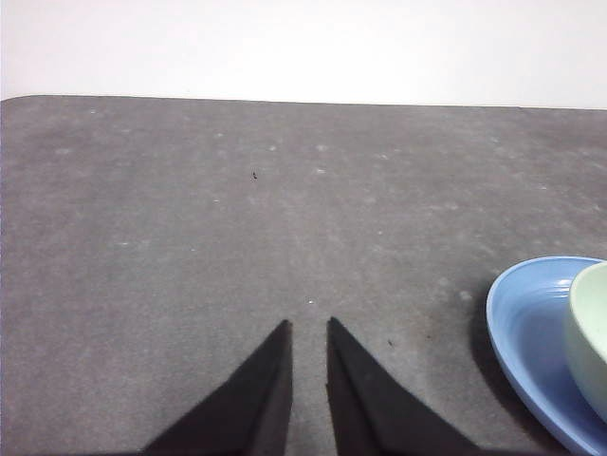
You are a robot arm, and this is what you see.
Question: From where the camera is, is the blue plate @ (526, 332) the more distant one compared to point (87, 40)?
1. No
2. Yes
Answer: 1

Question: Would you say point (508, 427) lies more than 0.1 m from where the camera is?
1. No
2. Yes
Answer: 2

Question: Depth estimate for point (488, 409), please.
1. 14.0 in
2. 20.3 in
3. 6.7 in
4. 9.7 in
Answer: 4

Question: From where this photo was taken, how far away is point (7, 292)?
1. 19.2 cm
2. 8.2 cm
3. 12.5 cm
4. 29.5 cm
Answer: 4

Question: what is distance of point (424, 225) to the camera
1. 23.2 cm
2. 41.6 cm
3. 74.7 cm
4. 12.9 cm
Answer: 2

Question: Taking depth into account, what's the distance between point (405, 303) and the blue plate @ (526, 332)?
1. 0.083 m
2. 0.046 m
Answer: 1

